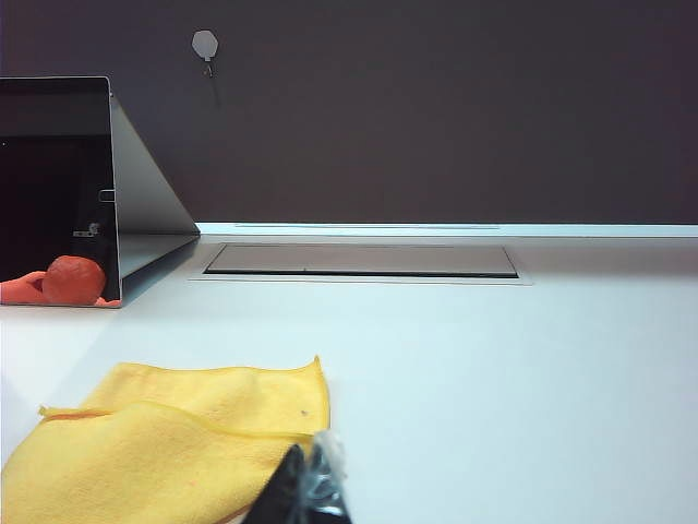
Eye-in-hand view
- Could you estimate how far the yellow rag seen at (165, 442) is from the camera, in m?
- approximately 0.305 m
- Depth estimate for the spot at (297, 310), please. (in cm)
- approximately 50.5 cm
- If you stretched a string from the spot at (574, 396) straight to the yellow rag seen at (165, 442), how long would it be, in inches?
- approximately 11.4 in
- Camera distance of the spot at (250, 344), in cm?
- approximately 44.8 cm
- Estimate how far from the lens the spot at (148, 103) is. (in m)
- approximately 0.641 m
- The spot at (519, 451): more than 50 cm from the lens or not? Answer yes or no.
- no
